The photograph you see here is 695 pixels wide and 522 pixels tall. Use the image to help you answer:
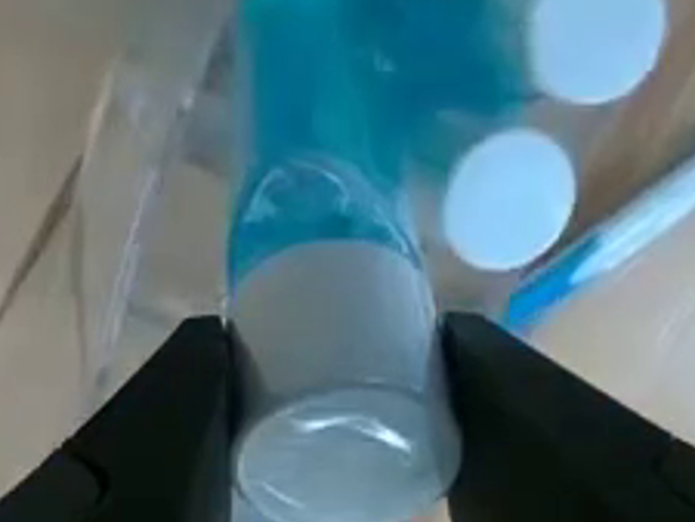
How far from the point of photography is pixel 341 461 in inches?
3.69

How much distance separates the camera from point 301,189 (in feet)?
0.382

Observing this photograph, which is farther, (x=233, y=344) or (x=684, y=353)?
(x=684, y=353)

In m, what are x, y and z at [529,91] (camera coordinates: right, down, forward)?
(0.027, -0.026, 0.152)

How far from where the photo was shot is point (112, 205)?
232mm

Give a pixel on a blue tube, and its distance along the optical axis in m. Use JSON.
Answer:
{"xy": [332, 347], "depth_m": 0.095}

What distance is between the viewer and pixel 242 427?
0.092 metres

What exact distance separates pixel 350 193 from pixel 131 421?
0.152 ft

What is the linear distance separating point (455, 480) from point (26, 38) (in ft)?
0.517

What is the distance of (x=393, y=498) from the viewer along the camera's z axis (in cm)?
9.7

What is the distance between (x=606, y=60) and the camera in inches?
6.00

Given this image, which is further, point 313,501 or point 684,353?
point 684,353

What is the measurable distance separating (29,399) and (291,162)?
14.5 centimetres

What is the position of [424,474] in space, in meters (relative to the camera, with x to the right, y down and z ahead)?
(0.007, 0.020, 0.096)

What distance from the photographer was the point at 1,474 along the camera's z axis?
245 millimetres

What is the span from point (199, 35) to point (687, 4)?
128mm

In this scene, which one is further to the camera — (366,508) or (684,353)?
(684,353)

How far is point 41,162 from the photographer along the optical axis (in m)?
0.223
